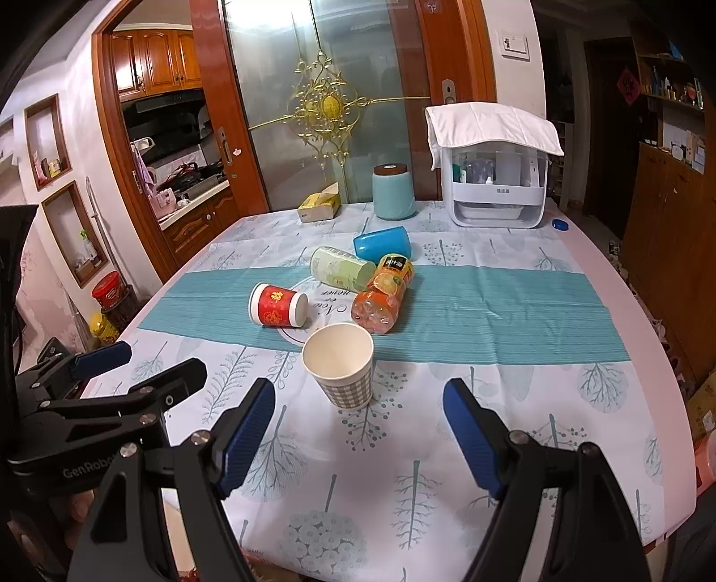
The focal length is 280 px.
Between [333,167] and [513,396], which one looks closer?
[513,396]

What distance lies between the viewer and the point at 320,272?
0.470m

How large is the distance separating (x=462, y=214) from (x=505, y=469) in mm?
629

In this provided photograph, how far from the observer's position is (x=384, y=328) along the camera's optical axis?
0.375m

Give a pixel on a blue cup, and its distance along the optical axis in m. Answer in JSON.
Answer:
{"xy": [383, 242], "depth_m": 0.491}

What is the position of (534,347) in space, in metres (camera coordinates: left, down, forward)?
(-0.244, 0.054, 0.322)

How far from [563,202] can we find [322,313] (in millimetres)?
3218

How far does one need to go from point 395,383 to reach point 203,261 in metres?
0.668

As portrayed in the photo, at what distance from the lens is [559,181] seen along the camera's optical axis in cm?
218.0

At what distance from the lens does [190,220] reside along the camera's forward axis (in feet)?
4.700

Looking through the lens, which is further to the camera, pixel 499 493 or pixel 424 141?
pixel 424 141

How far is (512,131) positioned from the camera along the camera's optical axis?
41.5 cm

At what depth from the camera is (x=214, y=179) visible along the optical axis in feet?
5.386

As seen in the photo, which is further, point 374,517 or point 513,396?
point 513,396

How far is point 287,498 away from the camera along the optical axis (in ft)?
0.748

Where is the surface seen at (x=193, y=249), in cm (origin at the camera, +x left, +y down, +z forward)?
(104.7, -37.6, 148.3)

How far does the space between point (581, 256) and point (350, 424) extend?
0.592 metres

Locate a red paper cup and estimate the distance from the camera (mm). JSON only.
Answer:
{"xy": [278, 305], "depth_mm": 395}

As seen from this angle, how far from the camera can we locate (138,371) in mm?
393
